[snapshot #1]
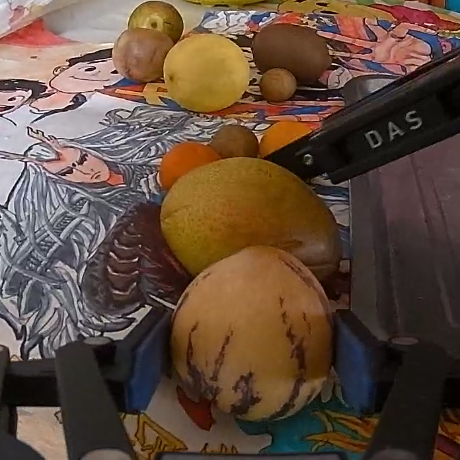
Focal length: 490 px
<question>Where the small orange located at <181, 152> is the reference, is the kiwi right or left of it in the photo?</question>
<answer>right</answer>
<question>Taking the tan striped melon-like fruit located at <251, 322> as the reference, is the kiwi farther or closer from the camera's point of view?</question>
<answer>farther</answer>
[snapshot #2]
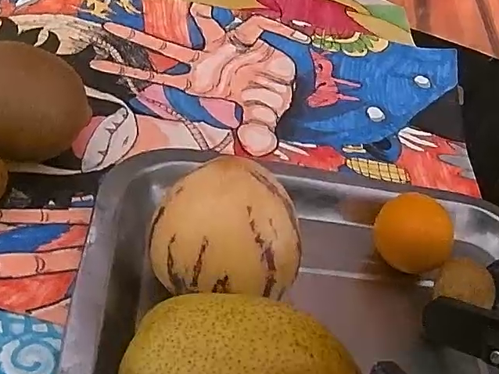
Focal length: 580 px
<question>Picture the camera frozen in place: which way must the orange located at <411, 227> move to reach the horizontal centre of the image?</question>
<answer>left</answer>
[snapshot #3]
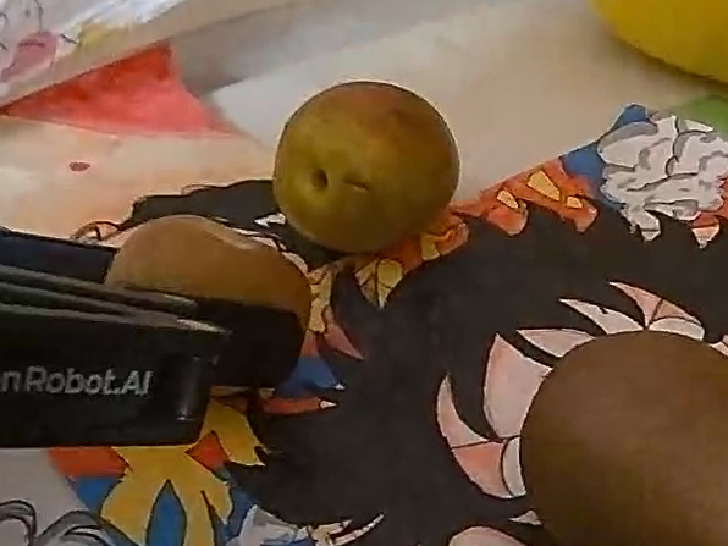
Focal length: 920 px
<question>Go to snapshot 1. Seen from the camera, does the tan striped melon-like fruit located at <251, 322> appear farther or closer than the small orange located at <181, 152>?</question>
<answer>closer</answer>
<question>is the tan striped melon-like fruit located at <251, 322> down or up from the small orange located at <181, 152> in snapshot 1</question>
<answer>down</answer>
